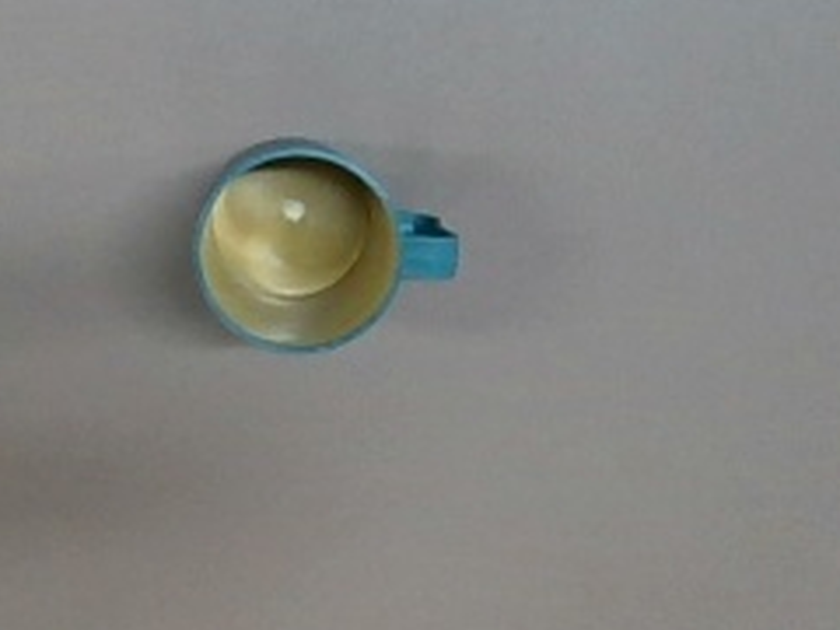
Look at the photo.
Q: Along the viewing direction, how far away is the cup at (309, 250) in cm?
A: 62.5 cm.
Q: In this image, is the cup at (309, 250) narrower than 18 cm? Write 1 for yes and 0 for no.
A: 1
